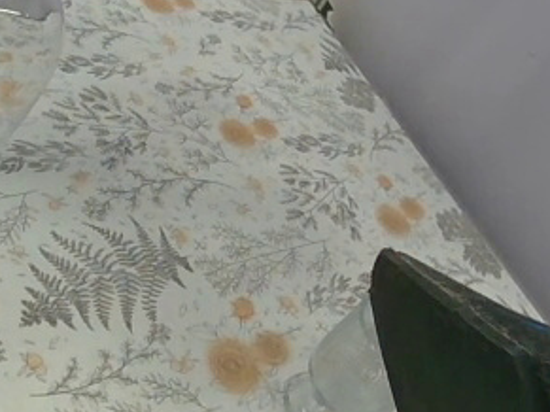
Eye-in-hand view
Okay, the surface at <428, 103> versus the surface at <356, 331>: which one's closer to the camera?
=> The surface at <356, 331>.
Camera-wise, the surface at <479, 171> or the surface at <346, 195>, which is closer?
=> The surface at <346, 195>.
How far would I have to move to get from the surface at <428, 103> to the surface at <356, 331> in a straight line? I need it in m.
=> 0.505 m.
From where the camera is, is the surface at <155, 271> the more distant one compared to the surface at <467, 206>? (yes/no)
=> No.
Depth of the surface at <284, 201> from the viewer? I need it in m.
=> 0.717 m.
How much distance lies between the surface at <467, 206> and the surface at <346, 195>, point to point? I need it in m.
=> 0.197 m.
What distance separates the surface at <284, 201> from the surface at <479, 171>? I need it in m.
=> 0.281 m.
